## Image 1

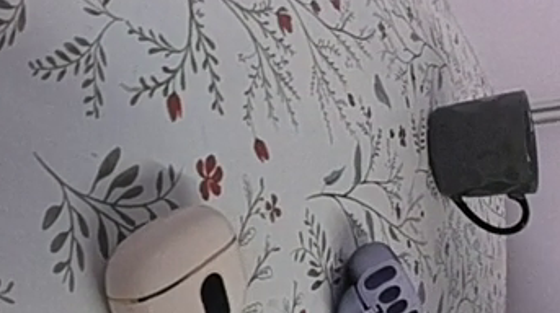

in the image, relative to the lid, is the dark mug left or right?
Right
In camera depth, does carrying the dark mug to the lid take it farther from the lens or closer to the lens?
Closer
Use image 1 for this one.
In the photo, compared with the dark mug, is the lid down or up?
Down
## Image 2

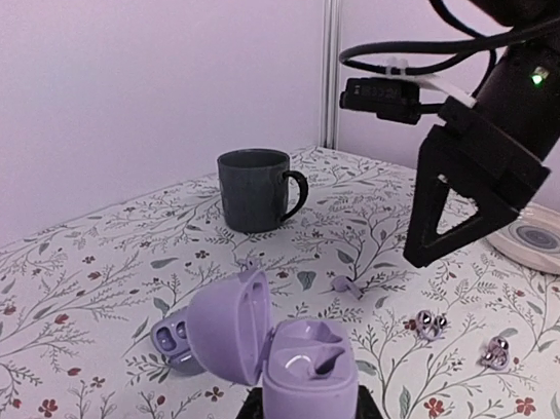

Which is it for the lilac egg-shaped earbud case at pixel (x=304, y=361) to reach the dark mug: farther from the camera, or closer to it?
Farther
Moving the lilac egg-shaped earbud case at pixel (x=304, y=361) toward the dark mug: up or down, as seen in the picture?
Up
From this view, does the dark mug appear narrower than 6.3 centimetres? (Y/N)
N
